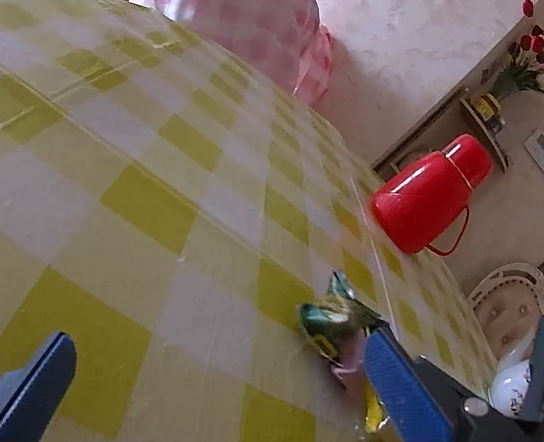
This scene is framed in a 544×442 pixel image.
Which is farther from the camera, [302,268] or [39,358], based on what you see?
[302,268]

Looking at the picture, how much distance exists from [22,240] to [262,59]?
3.404 ft

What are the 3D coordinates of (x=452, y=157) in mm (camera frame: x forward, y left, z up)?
(554, -319, 112)

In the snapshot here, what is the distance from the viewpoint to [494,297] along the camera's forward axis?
1190 millimetres

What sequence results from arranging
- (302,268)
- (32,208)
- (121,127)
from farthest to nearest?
(302,268), (121,127), (32,208)

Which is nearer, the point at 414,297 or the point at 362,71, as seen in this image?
the point at 414,297

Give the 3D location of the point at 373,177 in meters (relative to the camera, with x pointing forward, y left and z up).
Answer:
(0.855, -0.255, 0.108)

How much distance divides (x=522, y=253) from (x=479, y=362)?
87.0 cm

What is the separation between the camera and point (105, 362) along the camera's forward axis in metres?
0.124

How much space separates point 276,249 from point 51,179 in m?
0.180

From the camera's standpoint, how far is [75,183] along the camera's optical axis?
6.80 inches

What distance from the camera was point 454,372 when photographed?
1.449 ft

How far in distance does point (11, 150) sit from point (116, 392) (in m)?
0.139

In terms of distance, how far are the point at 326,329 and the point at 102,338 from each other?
14.8 cm

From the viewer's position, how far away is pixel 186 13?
0.868 m

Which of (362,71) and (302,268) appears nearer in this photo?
(302,268)

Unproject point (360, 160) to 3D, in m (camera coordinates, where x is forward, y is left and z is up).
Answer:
(0.876, -0.229, 0.155)

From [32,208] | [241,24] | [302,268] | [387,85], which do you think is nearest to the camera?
[32,208]

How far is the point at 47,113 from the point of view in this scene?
18.8 centimetres

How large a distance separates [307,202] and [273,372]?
24.7 cm

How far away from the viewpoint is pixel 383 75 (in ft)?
3.796

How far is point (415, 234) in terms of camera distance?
1.933 ft

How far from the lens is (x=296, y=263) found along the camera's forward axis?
29.5 centimetres
